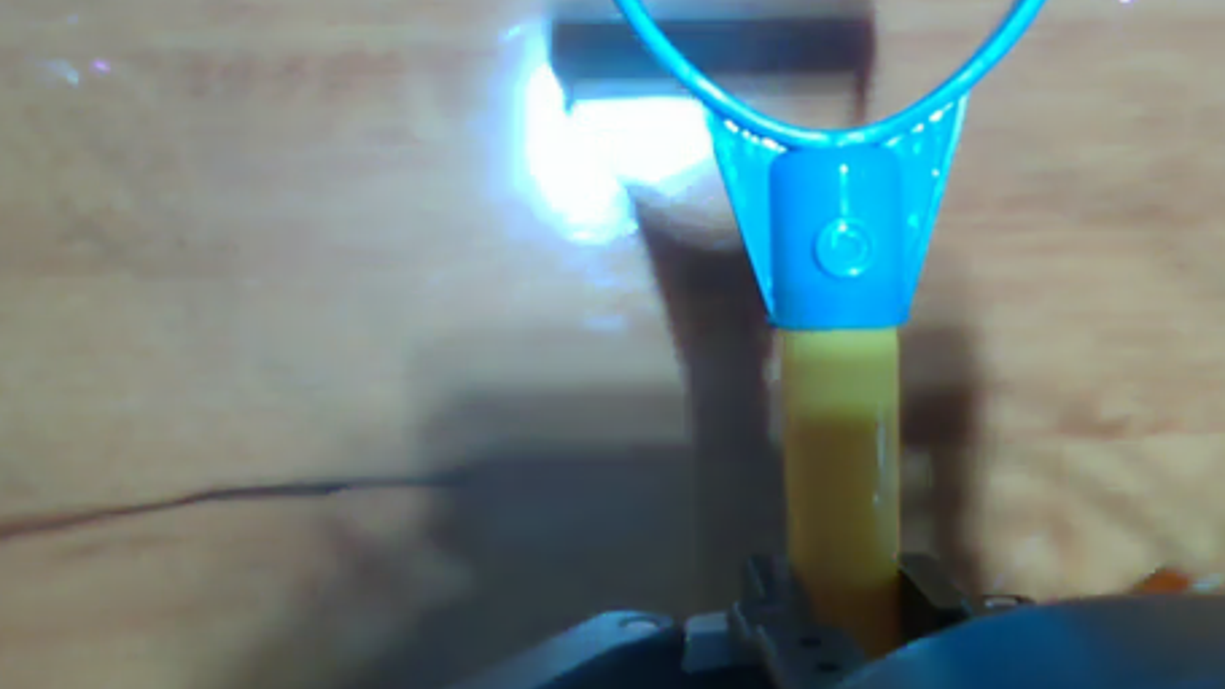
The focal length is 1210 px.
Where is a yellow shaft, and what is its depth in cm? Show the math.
Position in the image: (838, 364)
Edge pixels: (787, 492), (897, 492)
Apparent size = 897 - 787 = 110 px
Physical size ~ 1.4 cm
Distance from the camera = focal length * physical size / apparent size = 1210 * 1.4 / 110 = 15.4 cm
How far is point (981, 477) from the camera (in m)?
0.31
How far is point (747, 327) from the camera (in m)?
0.30
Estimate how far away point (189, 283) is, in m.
0.29
